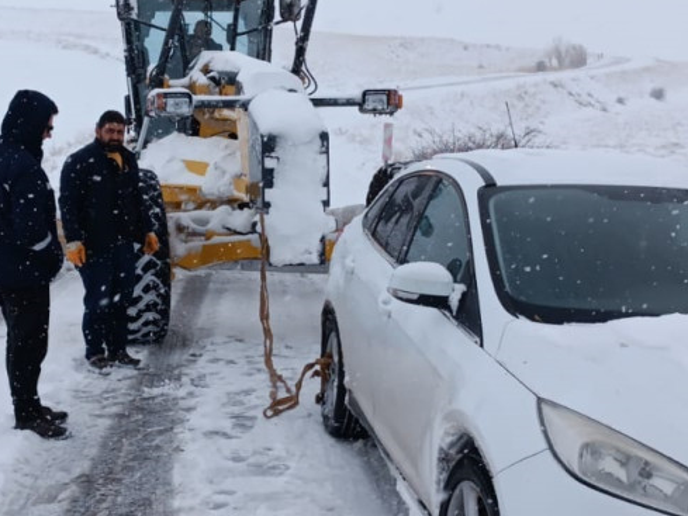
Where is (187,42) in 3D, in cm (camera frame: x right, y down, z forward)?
(-175, -241, 1117)

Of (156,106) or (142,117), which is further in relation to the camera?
(142,117)

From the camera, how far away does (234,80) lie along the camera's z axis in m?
8.82

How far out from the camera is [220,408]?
606cm

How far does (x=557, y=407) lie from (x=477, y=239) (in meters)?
1.12

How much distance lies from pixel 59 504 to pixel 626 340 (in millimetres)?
2683

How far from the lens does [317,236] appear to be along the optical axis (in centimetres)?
743

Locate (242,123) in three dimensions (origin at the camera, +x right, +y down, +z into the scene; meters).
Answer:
(-0.82, -1.09, 8.11)

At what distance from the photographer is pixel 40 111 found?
17.7ft

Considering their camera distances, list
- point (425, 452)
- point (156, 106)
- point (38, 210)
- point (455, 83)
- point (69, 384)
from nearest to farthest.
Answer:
1. point (425, 452)
2. point (38, 210)
3. point (69, 384)
4. point (156, 106)
5. point (455, 83)

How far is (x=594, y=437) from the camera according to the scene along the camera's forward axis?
2881 mm

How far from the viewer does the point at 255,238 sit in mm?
7628

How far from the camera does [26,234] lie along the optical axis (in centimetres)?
528

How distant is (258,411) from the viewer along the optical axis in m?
6.02

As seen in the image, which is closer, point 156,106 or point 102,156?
point 102,156

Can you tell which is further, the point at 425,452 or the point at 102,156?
the point at 102,156

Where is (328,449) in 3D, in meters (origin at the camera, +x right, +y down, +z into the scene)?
(-0.09, 1.02, 5.38)

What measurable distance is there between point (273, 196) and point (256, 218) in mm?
344

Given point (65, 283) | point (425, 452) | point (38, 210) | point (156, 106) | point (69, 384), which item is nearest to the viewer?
point (425, 452)

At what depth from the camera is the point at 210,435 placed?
18.2 feet

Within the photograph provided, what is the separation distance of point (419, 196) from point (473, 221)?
85cm

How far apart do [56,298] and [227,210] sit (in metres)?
2.31

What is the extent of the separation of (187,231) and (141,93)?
4157 mm
